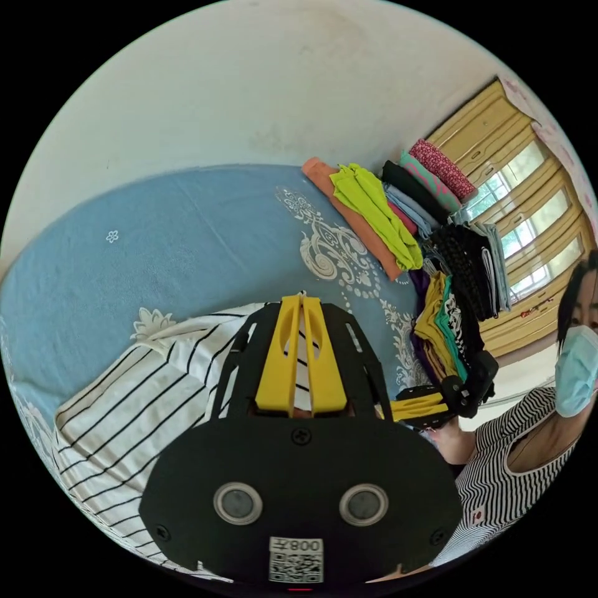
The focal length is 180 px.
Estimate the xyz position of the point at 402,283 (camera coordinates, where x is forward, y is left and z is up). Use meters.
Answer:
(0.530, -0.337, 0.075)

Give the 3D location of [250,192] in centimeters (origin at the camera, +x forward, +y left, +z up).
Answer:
(33.8, 11.5, 25.3)

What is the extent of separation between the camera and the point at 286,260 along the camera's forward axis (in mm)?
314

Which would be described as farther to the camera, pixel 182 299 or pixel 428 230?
pixel 428 230

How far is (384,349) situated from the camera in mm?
357

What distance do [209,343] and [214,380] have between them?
43 mm

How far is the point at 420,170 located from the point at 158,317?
3.418 feet

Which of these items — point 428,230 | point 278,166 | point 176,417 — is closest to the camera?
point 176,417

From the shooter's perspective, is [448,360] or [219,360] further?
[448,360]

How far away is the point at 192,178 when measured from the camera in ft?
0.88

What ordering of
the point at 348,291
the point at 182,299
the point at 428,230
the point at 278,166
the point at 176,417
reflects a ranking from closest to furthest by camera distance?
the point at 176,417 → the point at 182,299 → the point at 348,291 → the point at 278,166 → the point at 428,230

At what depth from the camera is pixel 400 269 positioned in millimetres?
436

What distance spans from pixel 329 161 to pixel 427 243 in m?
0.62

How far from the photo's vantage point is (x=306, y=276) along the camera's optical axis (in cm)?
32.4

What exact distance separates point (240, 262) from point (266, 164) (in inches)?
15.49

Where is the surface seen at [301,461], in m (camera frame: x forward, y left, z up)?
(0.041, 0.000, -0.047)

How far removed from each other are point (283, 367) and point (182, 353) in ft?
0.51

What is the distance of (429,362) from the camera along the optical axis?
41.2 centimetres

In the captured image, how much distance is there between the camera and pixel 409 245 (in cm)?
43.2

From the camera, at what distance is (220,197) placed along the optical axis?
0.947 ft

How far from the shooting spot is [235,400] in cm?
6.2

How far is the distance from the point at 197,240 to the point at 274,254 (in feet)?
0.44

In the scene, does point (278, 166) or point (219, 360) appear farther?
point (278, 166)
